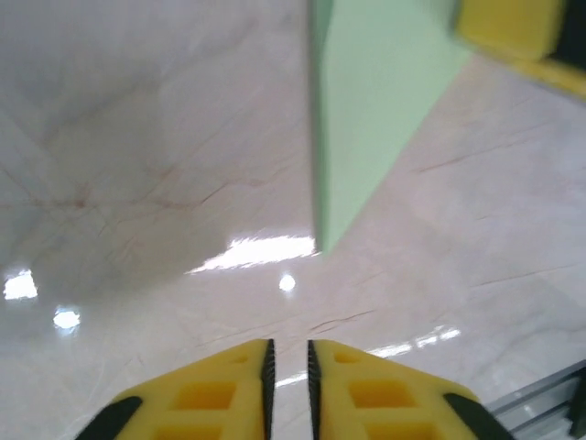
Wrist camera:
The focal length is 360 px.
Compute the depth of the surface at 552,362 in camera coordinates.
259 millimeters
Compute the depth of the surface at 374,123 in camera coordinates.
130 millimeters
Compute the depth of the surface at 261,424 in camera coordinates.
69 millimeters
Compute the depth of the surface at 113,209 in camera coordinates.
100 millimeters
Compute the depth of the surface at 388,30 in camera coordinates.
121 millimeters
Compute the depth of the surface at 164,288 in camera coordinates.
113 millimeters
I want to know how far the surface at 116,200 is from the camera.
100 millimeters
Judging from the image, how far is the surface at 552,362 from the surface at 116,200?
308 millimeters
